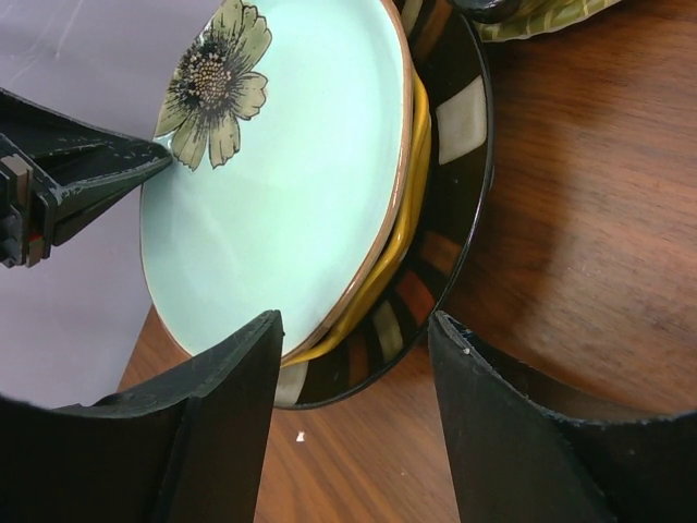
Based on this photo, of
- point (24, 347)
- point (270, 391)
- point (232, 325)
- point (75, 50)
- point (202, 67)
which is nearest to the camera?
point (270, 391)

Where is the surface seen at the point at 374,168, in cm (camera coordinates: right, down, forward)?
(0.6, -3.8, 16.1)

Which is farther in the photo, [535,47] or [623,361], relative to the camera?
[535,47]

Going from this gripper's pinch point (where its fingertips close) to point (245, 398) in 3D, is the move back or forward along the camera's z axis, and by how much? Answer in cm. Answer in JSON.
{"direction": "back", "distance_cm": 4.6}

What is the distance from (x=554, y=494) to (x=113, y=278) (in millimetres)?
423

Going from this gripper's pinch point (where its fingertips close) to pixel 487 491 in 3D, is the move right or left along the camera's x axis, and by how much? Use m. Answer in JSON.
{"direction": "right", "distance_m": 0.027}

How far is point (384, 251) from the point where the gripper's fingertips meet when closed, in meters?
0.027

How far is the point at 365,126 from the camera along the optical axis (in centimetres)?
16.8

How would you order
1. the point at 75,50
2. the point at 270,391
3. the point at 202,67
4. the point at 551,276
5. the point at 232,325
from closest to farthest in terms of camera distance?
the point at 270,391 → the point at 551,276 → the point at 232,325 → the point at 202,67 → the point at 75,50

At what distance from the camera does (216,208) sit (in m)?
0.238

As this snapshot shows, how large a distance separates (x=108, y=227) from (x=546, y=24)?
362 millimetres

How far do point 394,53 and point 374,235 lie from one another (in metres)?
0.065

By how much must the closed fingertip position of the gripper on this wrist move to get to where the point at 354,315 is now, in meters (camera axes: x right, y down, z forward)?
(0.000, 0.000, 0.016)

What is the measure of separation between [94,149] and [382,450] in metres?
0.218

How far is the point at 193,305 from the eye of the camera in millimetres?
228

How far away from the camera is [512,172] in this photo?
0.200 m

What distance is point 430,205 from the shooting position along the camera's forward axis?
162 mm

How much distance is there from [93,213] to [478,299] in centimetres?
20.2

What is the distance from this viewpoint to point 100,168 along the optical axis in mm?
221

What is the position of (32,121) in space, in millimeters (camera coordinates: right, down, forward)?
(-162, -73, 211)

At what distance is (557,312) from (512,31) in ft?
0.400

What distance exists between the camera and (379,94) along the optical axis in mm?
160

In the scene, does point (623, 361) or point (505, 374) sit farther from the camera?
point (623, 361)

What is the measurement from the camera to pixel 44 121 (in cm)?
21.4

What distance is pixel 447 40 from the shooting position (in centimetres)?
16.5

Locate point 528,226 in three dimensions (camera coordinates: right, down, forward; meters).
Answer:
(0.077, -0.019, 0.191)
